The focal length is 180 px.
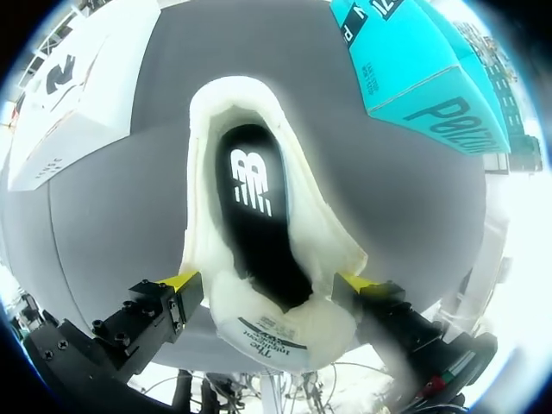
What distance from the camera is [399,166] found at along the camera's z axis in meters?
0.209

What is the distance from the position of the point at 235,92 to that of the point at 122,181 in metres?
0.189

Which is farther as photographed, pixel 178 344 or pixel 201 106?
pixel 178 344

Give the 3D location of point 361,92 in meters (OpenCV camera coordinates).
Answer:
(0.125, -0.157, 0.188)

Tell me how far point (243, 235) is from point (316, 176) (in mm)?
103

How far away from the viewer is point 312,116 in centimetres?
18.9

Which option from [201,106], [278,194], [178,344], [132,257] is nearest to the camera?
[201,106]

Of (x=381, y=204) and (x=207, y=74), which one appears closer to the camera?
(x=207, y=74)

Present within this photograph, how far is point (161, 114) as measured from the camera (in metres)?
0.168

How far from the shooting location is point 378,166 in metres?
0.205

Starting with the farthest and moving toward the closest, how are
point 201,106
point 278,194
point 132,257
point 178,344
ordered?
1. point 178,344
2. point 132,257
3. point 278,194
4. point 201,106

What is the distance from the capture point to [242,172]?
0.492ft

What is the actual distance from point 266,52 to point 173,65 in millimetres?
125

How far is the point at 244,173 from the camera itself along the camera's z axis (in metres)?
0.150

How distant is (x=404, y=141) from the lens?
0.207 m

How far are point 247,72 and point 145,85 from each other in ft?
0.460

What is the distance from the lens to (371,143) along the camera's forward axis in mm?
200

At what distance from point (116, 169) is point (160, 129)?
0.080 metres

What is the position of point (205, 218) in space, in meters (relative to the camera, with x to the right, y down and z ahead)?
(-0.043, 0.007, 0.116)

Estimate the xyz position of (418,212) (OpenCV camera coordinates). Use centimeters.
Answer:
(24.0, 0.7, 22.2)

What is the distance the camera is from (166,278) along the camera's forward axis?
0.619ft

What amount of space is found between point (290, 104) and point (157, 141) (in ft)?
0.523
